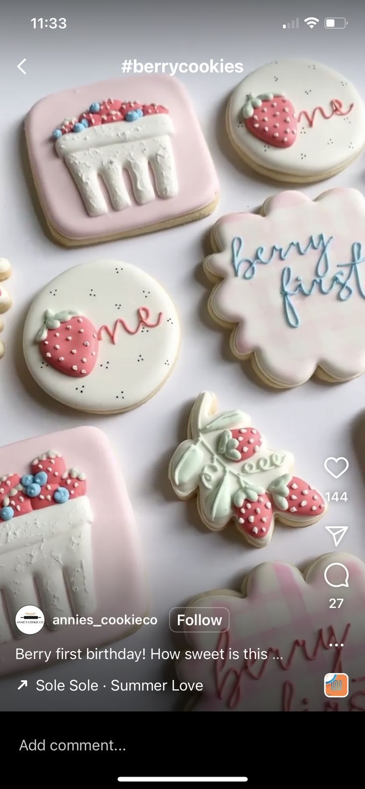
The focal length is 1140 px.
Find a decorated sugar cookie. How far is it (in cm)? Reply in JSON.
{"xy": [118, 158], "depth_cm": 51.7}
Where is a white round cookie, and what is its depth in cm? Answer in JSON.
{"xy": [102, 338], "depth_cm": 50.3}
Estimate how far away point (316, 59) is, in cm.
53.6
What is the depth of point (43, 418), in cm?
50.6
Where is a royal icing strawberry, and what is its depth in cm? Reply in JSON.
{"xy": [69, 342], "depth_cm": 50.0}
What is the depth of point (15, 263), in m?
0.52
